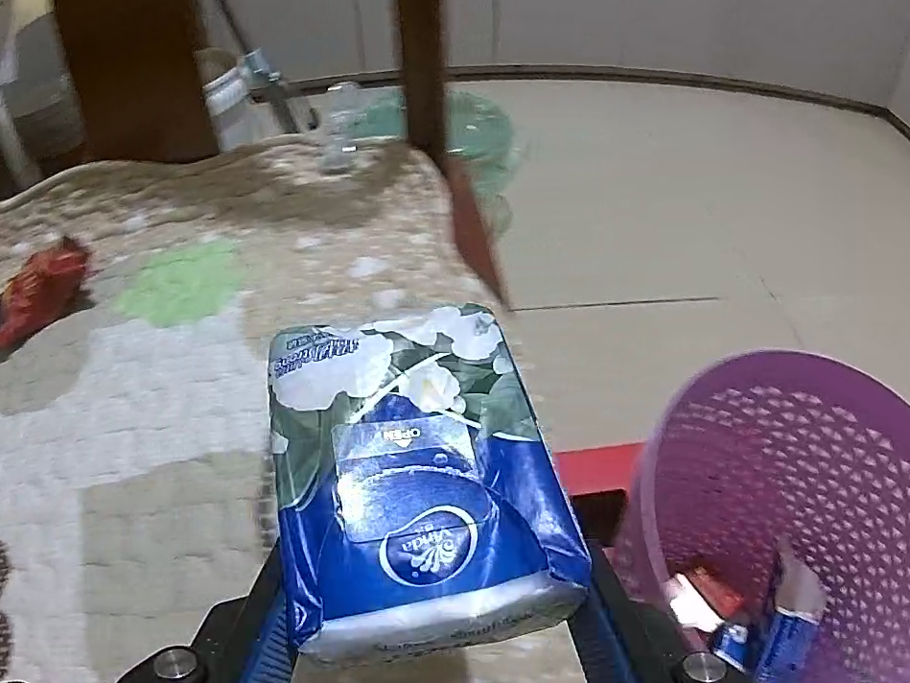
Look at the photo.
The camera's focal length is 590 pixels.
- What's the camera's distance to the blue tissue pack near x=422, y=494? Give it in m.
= 0.102
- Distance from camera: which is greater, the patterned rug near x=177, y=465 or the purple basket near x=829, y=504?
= purple basket
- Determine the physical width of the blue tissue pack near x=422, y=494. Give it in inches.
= 2.0
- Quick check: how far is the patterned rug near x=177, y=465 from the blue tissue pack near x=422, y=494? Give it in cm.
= 17.6
